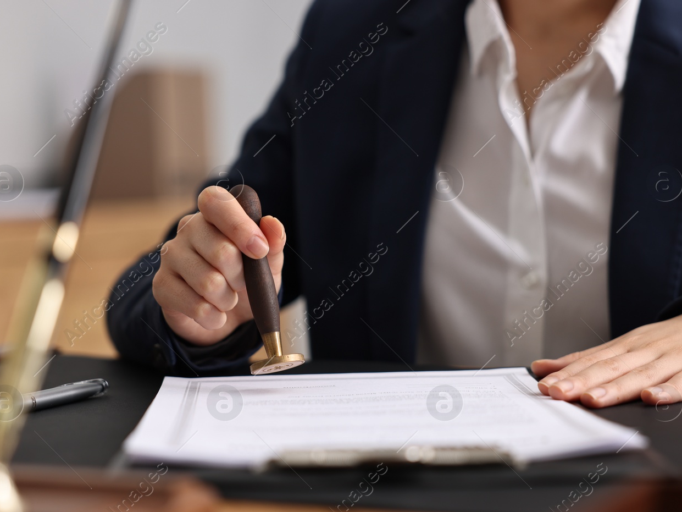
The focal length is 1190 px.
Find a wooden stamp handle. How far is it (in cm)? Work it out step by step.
Pixel: (259, 271)
Endpoints: (243, 185), (269, 332)
Size in pixels = √((269 - 243)² + (332 - 185)²) = 149 px
True size ≈ 8.2 cm
Distance from the camera = focal length · true size / size in pixels = 1190 · 8.2 / 149 = 65.5 cm
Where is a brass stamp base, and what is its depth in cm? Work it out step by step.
Pixel: (276, 363)
Endpoints: (250, 369), (304, 357)
Size in pixels = √((304 - 250)² + (369 - 357)²) = 55 px
True size ≈ 2.8 cm
Distance from the camera = focal length · true size / size in pixels = 1190 · 2.8 / 55 = 60.6 cm
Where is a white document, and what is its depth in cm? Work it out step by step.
Pixel: (367, 417)
Endpoints: (138, 424), (645, 438)
Size in pixels = √((645 - 138)² + (438 - 424)²) = 507 px
True size ≈ 22.9 cm
Distance from the camera = focal length · true size / size in pixels = 1190 · 22.9 / 507 = 53.7 cm
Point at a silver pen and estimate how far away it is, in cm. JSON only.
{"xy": [31, 402], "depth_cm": 58.8}
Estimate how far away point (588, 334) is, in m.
0.837
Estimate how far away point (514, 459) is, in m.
0.472
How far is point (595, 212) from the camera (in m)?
0.836
